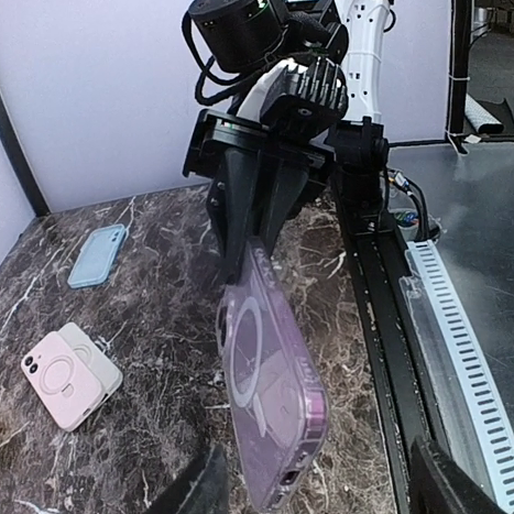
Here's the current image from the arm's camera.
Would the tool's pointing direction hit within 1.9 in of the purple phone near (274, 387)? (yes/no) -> yes
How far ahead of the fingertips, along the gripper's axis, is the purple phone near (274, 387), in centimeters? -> ~4 cm
